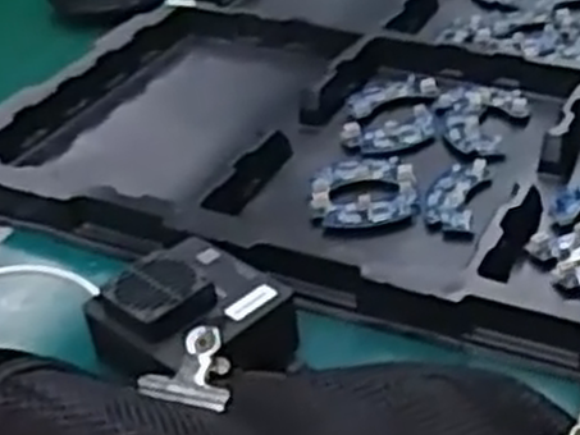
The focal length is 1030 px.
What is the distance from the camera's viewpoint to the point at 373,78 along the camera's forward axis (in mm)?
720

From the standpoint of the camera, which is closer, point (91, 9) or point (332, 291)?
point (332, 291)

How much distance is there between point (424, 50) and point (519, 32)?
0.079 m

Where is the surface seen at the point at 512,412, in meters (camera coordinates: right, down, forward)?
(0.096, 0.085, 0.434)

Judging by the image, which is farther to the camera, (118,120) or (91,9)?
(91,9)

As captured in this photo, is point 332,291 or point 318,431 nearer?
point 318,431

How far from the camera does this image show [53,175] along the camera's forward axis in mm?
642

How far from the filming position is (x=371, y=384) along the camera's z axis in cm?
42.4

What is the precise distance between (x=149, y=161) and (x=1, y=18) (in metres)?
0.631

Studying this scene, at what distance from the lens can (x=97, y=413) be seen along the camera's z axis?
0.398 m

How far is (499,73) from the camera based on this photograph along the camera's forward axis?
0.705 m

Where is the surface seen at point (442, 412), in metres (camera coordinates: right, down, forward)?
(0.063, 0.081, 0.421)

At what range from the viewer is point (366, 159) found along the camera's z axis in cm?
63.7

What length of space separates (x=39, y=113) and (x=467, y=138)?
0.280 m

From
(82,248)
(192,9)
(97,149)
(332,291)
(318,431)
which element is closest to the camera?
(318,431)

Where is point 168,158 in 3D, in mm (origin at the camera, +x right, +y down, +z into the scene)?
(-73, -37, 662)

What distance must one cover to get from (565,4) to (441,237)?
314 mm

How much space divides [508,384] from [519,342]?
0.039 m

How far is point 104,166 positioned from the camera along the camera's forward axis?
65.7 cm

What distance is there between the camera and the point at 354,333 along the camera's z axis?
20.64 inches

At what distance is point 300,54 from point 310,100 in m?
0.103

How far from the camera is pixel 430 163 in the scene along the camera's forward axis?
63.0 centimetres

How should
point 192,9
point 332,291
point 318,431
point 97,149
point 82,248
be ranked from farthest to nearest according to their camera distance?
point 192,9, point 97,149, point 82,248, point 332,291, point 318,431
